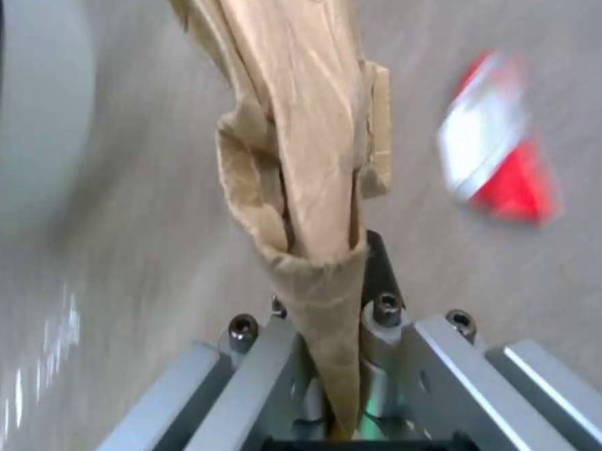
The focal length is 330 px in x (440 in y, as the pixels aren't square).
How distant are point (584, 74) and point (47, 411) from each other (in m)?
0.700

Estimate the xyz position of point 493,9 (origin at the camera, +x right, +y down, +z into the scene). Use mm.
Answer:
(274, -232, 473)

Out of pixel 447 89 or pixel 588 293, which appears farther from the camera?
pixel 447 89

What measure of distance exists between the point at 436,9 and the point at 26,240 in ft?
1.959

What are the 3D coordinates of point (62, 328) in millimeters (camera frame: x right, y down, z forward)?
(-269, 87, 366)

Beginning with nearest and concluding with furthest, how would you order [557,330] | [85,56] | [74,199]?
[557,330] < [74,199] < [85,56]

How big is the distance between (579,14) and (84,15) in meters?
0.735

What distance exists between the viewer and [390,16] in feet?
1.578

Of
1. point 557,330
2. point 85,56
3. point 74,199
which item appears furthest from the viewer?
point 85,56

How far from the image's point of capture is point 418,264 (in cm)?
36.4

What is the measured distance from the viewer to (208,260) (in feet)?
1.249

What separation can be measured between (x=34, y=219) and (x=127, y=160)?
0.126 metres

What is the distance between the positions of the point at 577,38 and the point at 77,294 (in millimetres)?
680

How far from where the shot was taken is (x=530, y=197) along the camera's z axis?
1.186 feet

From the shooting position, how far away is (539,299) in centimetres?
34.5

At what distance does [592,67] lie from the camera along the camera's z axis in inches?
16.96

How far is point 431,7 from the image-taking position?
1.580 feet

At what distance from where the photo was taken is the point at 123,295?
37.4 cm

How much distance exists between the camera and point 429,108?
0.427m

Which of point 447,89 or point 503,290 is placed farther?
point 447,89

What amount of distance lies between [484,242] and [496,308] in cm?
5.6

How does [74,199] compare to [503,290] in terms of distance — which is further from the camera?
[74,199]

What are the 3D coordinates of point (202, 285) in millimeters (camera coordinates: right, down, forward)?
(-111, 51, 371)
